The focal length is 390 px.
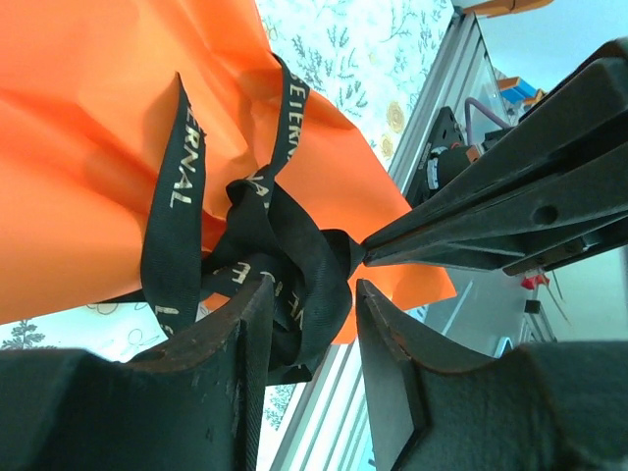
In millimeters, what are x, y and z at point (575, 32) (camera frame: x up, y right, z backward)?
(301, 393, -564)

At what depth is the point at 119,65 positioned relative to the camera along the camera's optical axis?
0.148m

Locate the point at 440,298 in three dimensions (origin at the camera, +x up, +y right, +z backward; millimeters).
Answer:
(-36, 75, -221)

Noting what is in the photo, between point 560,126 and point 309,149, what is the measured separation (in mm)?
123

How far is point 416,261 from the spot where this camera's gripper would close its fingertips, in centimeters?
6.2

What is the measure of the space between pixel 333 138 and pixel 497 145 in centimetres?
10.2

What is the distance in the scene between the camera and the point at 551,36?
1.906ft

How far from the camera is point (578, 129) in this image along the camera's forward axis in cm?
13.9

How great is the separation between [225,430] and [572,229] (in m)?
0.155

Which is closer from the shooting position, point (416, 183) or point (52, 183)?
point (52, 183)

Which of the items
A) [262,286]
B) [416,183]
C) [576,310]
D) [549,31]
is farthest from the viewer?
[576,310]

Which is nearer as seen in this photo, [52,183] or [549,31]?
[52,183]

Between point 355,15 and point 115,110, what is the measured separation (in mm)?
295

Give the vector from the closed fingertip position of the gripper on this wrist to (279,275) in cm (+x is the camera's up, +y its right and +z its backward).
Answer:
(0.2, -1.5, -1.6)

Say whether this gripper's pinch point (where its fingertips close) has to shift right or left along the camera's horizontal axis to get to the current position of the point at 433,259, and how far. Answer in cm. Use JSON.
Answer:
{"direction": "right", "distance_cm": 6.0}

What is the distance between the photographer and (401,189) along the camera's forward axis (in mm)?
416

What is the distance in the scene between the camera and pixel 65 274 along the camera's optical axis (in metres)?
0.139

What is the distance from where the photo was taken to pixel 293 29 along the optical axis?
1.001 ft

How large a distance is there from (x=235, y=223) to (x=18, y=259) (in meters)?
0.080

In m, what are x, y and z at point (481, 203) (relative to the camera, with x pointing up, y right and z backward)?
(0.014, 0.074, -0.165)

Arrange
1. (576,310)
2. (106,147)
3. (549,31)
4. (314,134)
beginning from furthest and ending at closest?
1. (576,310)
2. (549,31)
3. (314,134)
4. (106,147)

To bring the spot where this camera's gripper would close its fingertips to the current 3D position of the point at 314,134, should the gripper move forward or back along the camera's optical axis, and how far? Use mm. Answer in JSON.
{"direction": "forward", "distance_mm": 79}

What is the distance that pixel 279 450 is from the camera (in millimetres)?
289

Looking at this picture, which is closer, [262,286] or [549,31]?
[262,286]

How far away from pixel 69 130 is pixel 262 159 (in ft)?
0.292

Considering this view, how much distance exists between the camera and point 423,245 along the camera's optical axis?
0.169m

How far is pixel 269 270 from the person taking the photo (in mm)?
165
